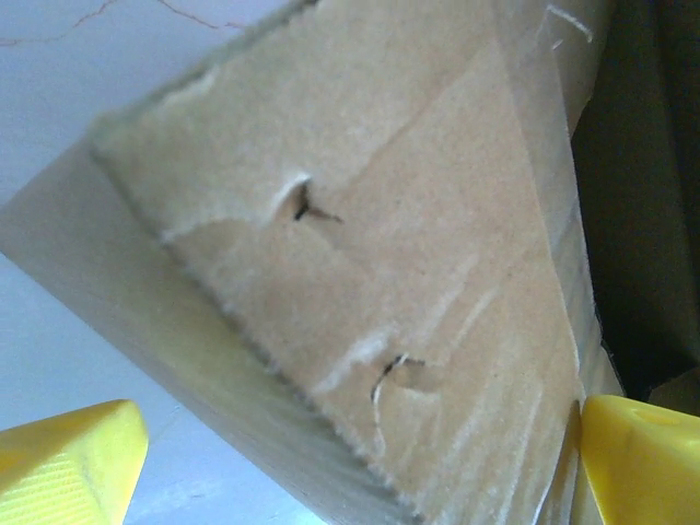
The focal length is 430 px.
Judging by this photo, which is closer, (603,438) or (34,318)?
(603,438)

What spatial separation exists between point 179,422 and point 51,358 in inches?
2.33

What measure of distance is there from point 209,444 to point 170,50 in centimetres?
17.6

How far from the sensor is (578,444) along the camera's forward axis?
0.092 m

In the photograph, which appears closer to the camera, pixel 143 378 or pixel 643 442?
pixel 643 442

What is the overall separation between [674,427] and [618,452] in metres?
0.011

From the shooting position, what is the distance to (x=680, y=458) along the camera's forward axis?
2.56 inches

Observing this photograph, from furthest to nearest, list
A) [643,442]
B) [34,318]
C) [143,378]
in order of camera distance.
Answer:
[143,378] → [34,318] → [643,442]

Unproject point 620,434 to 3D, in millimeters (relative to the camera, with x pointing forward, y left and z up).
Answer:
(78, -50, -32)

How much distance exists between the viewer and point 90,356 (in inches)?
6.48

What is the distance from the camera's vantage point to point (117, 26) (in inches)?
6.65

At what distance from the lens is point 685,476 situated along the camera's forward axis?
6.4 centimetres

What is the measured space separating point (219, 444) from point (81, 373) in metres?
0.071

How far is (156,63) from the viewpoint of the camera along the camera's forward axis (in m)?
0.179

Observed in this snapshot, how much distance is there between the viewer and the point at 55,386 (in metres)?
0.157

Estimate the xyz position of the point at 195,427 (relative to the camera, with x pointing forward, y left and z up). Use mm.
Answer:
(194, 70, -75)

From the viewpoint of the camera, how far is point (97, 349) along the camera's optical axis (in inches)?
6.55
